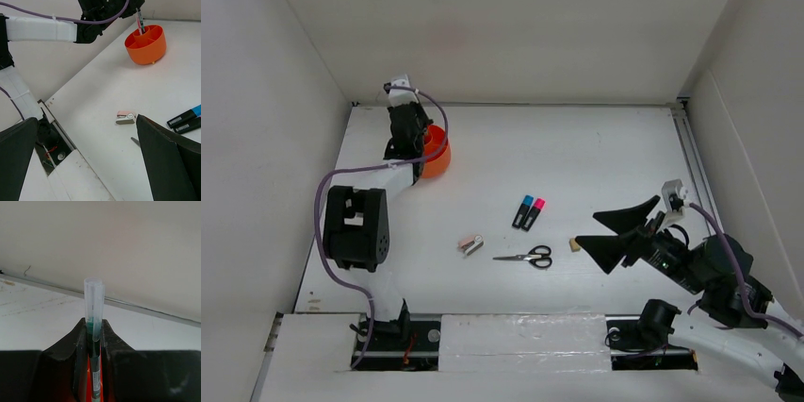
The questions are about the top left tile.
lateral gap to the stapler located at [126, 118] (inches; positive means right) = 4.3
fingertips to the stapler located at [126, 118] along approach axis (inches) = 8.4
